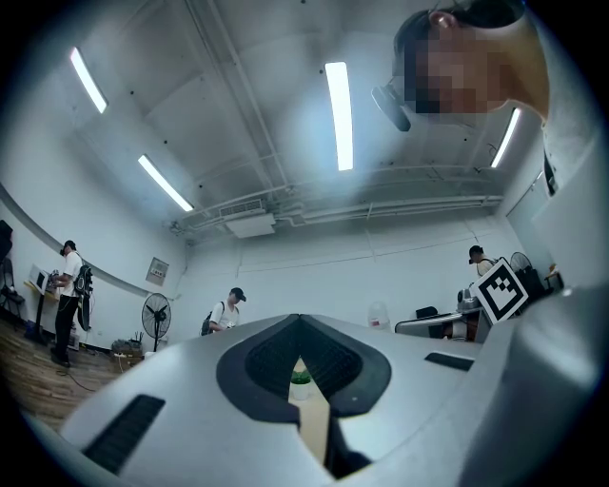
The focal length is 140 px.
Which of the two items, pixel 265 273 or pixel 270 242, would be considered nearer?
pixel 265 273

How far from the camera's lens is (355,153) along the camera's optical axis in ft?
7.698

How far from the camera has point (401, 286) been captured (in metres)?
2.025

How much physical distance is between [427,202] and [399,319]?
82.17 inches

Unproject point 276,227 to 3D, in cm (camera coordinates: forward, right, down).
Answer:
(301.3, -57.7, -33.5)

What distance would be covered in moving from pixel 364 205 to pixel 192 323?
4.122 meters

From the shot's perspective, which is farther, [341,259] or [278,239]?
[278,239]

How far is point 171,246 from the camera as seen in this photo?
9.349 feet

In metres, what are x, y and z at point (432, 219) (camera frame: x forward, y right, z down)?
(2.449, 2.773, -0.522)

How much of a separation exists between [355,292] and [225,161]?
10.164 ft

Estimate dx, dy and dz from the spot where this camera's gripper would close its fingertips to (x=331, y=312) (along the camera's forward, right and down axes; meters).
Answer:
(1.984, 0.432, 1.030)

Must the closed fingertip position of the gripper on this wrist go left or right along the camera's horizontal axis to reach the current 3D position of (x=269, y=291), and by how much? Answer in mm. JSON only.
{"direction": "left", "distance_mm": 614}

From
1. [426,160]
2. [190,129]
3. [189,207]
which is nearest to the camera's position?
[190,129]

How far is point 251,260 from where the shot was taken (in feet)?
9.473

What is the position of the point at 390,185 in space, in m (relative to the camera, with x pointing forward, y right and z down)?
(2.671, 1.862, -1.233)

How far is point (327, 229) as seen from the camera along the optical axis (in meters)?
2.862

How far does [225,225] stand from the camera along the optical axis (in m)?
3.164

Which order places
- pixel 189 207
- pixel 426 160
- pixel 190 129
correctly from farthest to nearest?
pixel 426 160, pixel 189 207, pixel 190 129

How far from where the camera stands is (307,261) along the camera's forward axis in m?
2.614

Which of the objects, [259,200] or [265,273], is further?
[265,273]

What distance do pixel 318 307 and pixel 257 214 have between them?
191.3 cm

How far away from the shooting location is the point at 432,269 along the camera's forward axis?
2.000 metres

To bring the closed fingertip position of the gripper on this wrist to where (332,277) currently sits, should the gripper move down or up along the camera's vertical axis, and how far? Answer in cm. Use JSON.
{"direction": "down", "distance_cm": 52.3}

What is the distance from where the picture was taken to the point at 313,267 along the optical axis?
8.297ft

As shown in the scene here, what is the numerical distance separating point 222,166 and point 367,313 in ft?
11.269

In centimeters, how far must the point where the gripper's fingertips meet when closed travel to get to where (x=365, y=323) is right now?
232.8

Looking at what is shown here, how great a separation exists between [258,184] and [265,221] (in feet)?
2.470
